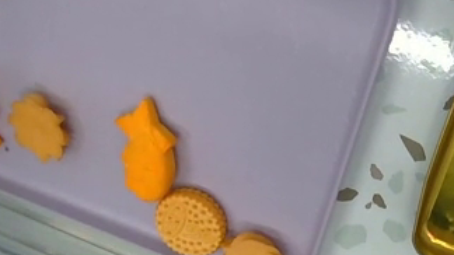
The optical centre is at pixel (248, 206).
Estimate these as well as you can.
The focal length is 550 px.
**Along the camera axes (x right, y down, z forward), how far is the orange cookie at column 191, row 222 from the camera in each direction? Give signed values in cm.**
[-3.6, 1.0, 34.7]

